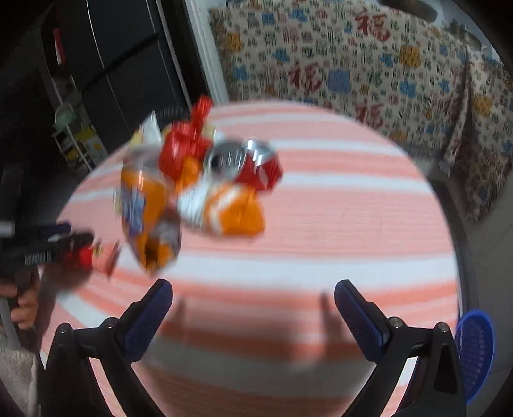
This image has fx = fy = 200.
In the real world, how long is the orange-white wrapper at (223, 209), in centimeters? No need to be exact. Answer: approximately 8 centimeters
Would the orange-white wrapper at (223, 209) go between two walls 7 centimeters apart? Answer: yes
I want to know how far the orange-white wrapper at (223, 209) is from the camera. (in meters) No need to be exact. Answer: approximately 0.16 meters
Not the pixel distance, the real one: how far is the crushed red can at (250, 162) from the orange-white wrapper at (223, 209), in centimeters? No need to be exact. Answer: approximately 6 centimeters
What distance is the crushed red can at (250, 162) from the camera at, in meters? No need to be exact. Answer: approximately 0.19 meters
